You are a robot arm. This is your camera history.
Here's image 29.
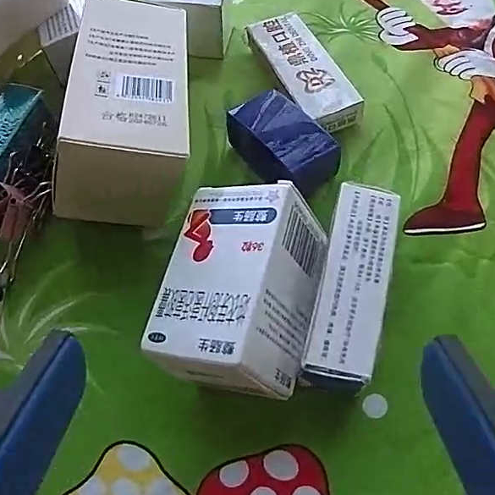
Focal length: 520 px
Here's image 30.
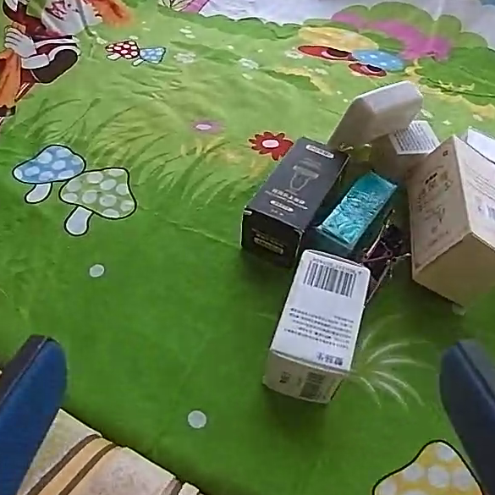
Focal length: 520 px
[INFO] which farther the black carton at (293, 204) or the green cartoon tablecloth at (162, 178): green cartoon tablecloth
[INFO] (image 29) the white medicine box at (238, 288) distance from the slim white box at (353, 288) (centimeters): 4.0
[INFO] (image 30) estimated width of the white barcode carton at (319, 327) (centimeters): 4.1
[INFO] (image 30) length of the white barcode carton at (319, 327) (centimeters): 8.1
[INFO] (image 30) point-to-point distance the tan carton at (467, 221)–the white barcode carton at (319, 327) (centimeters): 10.5
